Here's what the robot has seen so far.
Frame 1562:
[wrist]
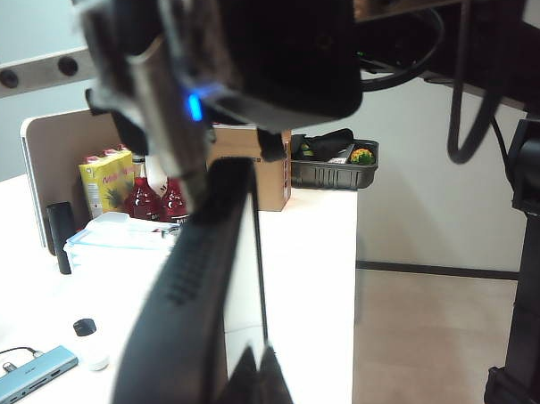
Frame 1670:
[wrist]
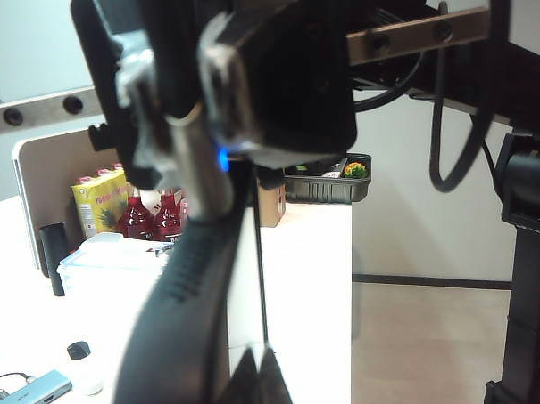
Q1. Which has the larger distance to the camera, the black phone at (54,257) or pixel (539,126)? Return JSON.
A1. {"answer": "black phone at (54,257)"}

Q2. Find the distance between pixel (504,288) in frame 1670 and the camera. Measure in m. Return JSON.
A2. {"answer_m": 2.31}

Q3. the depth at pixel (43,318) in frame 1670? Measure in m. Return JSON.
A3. {"answer_m": 0.85}

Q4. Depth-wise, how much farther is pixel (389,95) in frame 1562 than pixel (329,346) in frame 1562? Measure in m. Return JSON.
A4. {"answer_m": 1.43}

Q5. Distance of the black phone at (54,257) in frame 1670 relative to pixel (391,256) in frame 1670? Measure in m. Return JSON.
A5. {"answer_m": 1.91}

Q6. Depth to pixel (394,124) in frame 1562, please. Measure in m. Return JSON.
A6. {"answer_m": 2.15}

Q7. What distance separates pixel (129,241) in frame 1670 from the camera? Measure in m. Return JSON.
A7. {"answer_m": 0.88}

